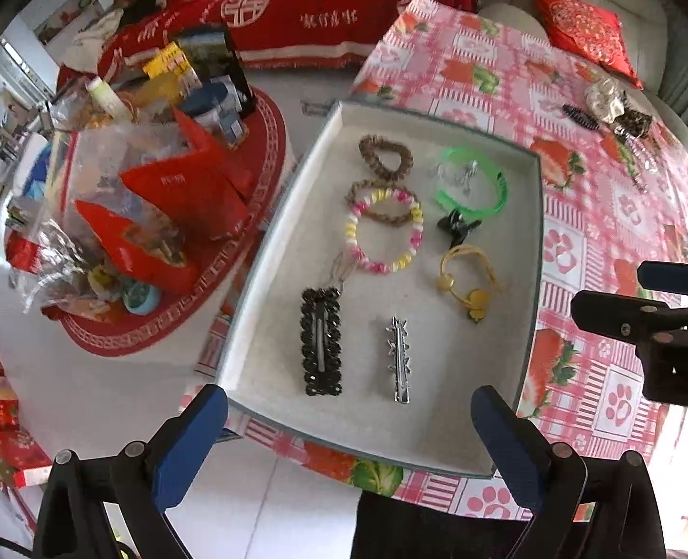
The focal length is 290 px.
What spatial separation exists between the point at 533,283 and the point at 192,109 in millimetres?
578

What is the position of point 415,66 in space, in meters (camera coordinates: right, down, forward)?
(0.098, -0.302, 0.325)

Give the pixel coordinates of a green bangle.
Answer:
[472, 185]

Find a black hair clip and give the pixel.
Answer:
[321, 341]

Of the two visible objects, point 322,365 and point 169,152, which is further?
point 169,152

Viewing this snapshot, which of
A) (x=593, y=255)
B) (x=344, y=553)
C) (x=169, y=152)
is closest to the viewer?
(x=593, y=255)

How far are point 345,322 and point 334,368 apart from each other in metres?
0.037

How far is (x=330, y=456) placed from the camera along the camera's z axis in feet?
0.636

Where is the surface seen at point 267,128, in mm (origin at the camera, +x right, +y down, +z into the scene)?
(-165, -332, 565)

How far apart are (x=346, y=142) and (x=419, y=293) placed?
0.170 metres

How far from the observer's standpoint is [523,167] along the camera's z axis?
0.798ft

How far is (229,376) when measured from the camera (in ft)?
0.659

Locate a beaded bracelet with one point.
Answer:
(384, 231)

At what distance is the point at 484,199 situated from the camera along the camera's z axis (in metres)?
0.246

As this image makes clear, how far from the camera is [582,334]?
0.205 meters

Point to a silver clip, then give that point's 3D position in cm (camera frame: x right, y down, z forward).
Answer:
[399,359], at (4.1, 5.8, 20.6)

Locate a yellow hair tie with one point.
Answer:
[466,280]

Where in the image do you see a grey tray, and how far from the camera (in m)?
(533, 273), 0.201 m

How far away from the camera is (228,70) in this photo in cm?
45.4

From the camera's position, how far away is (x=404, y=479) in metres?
0.185

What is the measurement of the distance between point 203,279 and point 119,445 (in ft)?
2.751

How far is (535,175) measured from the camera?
0.228m

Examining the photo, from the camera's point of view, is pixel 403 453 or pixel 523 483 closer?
pixel 523 483
